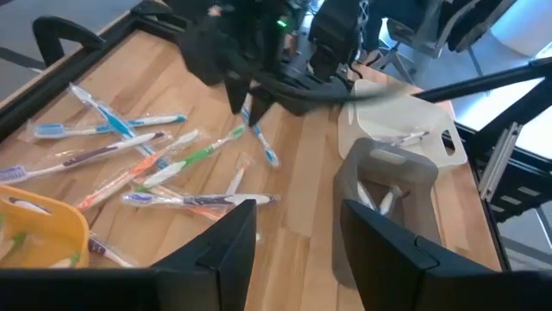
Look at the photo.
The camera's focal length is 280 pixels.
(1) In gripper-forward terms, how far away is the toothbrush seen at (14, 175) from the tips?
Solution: 191 millimetres
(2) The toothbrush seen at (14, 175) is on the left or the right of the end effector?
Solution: left
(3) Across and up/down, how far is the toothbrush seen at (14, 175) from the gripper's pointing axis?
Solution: 311 millimetres left and 71 millimetres down
